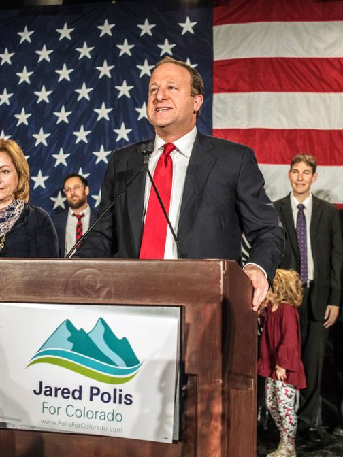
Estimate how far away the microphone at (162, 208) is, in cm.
172.2
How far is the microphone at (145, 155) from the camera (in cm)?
192.2
